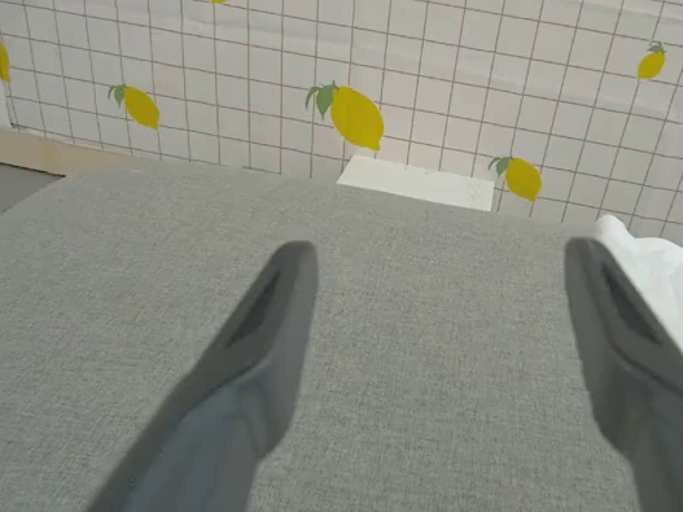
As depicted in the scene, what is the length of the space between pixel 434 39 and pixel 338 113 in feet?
0.601

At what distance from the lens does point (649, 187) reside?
2.872 feet

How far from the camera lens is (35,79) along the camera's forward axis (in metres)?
1.049

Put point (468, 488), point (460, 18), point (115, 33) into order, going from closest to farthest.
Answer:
point (468, 488), point (460, 18), point (115, 33)

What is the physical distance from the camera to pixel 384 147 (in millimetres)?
956

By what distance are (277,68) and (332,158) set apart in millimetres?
158

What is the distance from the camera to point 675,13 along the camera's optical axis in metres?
0.746

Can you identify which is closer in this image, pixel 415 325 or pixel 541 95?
pixel 415 325

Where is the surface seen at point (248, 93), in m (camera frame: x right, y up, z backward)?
(-0.139, 0.246, -0.967)

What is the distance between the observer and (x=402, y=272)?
13.96 inches

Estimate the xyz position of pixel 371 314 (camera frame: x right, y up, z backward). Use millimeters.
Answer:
(15, -29, -322)

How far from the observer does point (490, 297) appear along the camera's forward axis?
13.30 inches

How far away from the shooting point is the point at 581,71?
2.682 feet

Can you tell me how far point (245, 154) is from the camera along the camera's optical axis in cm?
101.9

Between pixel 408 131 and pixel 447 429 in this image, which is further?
pixel 408 131

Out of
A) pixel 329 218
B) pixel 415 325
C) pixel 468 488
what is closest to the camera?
pixel 468 488

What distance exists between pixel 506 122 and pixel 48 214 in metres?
0.656

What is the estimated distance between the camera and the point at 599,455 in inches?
9.83

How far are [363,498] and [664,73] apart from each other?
2.522ft

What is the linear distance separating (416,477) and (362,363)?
6.3 centimetres

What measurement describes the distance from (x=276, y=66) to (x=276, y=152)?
138 mm

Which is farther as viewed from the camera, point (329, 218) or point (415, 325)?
point (329, 218)

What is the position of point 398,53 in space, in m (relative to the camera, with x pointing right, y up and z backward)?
(0.079, 0.284, -0.871)
